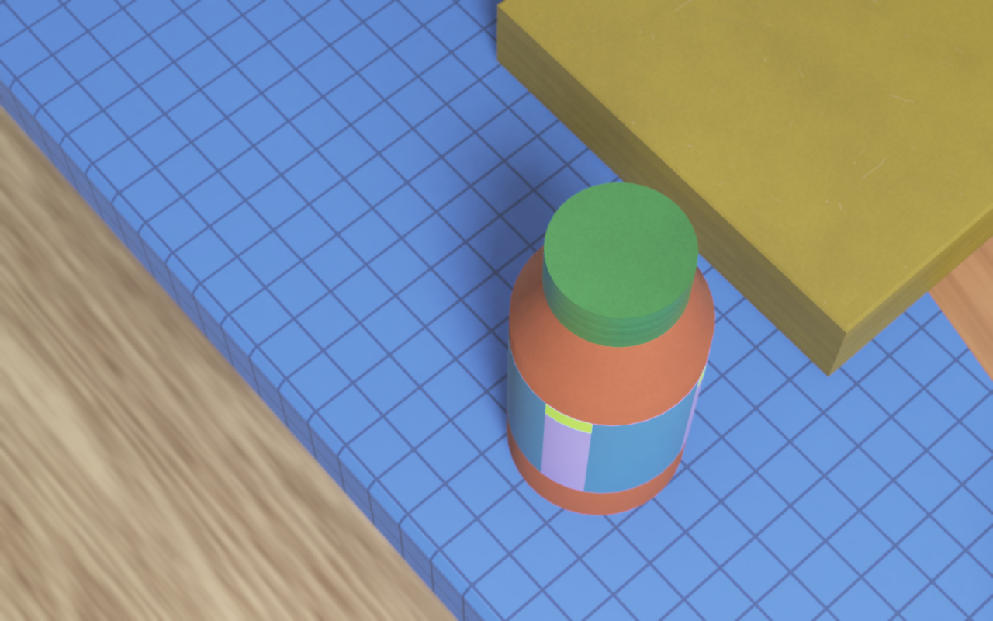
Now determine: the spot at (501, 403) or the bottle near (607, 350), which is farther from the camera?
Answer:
The spot at (501, 403).
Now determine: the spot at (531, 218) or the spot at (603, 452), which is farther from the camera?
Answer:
The spot at (531, 218).
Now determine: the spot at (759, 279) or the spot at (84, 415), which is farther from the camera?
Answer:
The spot at (84, 415).
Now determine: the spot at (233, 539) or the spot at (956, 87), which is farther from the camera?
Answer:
The spot at (233, 539).
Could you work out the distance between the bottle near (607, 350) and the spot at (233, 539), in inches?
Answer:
Around 36.9 inches.
